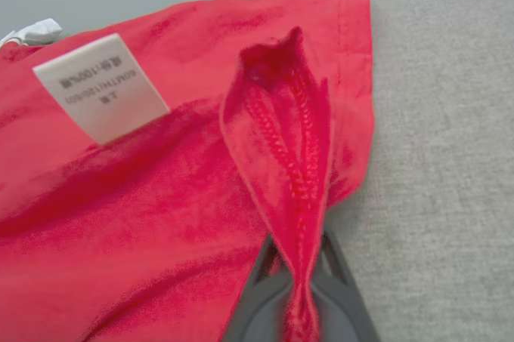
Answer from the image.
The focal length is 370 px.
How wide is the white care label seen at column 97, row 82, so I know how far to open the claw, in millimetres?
33

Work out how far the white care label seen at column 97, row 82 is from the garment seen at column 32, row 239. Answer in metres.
0.069

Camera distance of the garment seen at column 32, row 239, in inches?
5.7

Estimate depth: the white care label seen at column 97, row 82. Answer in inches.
5.4

